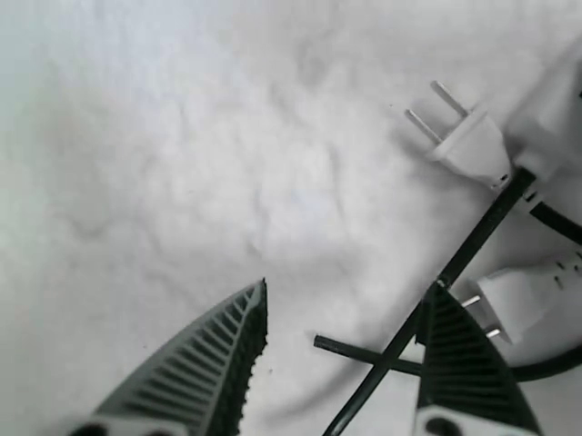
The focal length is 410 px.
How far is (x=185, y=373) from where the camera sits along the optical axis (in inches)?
3.55

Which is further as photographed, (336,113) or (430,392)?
(336,113)

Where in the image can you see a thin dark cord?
(473, 240)

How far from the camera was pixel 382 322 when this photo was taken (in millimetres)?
137

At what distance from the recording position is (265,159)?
139mm

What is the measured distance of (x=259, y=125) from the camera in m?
0.138

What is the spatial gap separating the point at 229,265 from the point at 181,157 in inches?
1.62

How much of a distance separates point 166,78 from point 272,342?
0.098 m

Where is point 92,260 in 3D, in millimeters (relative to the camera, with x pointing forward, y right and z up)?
(151, -69, -17)

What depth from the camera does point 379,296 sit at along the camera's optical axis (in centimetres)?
13.7

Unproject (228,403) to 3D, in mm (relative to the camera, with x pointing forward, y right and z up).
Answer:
(89, -11, -41)

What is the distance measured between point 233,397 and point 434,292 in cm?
6.1

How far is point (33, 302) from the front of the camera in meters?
0.156

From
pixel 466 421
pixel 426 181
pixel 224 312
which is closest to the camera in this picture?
pixel 466 421

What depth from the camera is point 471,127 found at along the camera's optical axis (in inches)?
4.91

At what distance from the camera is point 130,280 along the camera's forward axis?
15.0cm

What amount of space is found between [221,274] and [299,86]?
6.9cm

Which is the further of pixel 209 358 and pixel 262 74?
pixel 262 74
